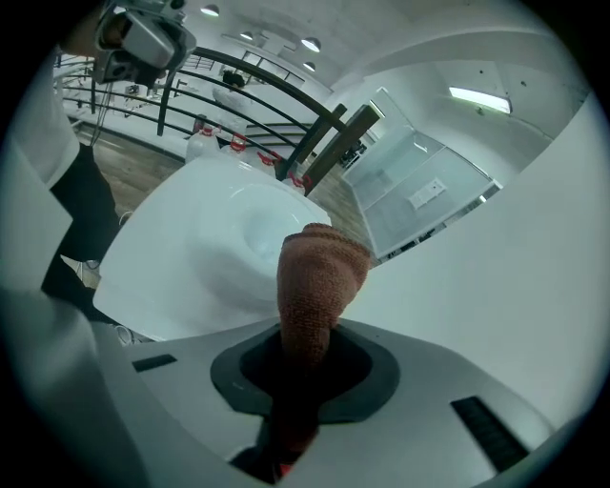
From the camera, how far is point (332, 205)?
8.440 ft

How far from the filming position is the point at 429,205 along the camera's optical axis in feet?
6.303

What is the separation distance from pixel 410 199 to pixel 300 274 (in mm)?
3023

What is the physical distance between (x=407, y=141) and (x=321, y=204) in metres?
2.888

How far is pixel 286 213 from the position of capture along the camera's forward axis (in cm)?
20.0

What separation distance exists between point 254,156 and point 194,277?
118.2 centimetres

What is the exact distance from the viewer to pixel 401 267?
11.34 inches

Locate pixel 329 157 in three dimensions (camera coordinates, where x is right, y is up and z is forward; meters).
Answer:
(0.206, 0.808, 1.214)

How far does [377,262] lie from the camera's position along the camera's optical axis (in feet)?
7.860

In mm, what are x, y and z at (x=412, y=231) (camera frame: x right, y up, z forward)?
(1741, 220, 2074)

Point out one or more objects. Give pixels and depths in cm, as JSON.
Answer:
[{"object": "cloth", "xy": [322, 272], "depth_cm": 7.6}, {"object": "dispenser", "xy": [190, 249], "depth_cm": 12.1}]

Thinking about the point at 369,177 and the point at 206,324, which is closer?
the point at 206,324

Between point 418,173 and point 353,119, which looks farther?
point 418,173

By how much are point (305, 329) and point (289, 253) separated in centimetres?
4.6

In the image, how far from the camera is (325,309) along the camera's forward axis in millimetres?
74

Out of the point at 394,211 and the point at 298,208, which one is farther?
the point at 394,211

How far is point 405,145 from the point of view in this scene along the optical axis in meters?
2.679

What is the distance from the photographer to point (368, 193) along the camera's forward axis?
3.306m
